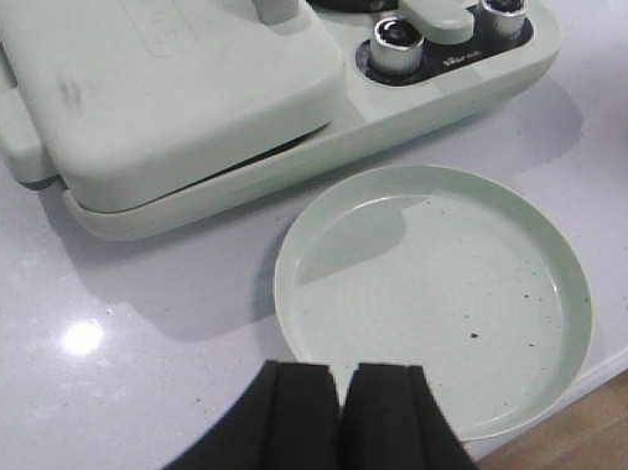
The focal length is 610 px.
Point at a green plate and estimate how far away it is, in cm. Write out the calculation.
Location: (426, 266)
Endpoints: (285, 237), (586, 351)
Span in pixels = sqrt((586 - 285)^2 + (351 - 237)^2) = 322 px
Physical span: about 18.4 cm
Depth = focal length * physical span / span in pixels = 610 * 18.4 / 322 = 34.9 cm
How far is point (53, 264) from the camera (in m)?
0.371
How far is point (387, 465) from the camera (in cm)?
8.3
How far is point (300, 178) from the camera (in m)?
0.377
